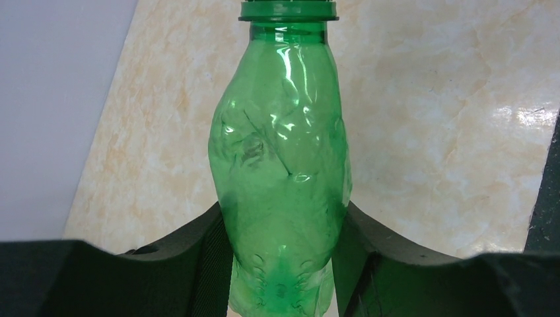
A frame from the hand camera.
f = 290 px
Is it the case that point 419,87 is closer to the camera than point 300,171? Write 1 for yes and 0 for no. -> 0
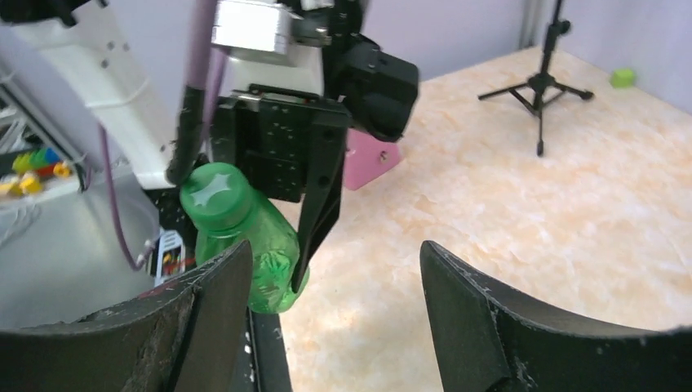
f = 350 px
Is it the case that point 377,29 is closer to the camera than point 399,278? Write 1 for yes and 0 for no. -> 0
